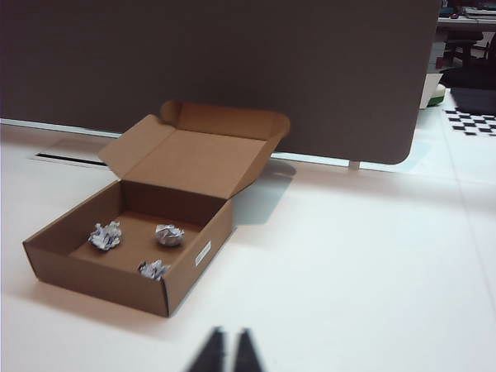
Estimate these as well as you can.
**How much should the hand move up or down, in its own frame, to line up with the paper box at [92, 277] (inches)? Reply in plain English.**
For the arm to point straight at the paper box at [92, 277], its up/down shift in gripper coordinates is 9.4 in down.

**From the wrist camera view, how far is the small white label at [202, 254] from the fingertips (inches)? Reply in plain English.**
Approximately 16.3 in.

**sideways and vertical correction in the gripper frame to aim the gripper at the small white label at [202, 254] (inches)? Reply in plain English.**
You'd move 3.4 in to the left and 9.6 in down.

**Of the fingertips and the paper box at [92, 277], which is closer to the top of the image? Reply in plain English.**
The paper box at [92, 277] is nearer the top of the image than the fingertips.

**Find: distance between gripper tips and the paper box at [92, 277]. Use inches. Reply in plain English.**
I'd put it at 16.4 in.

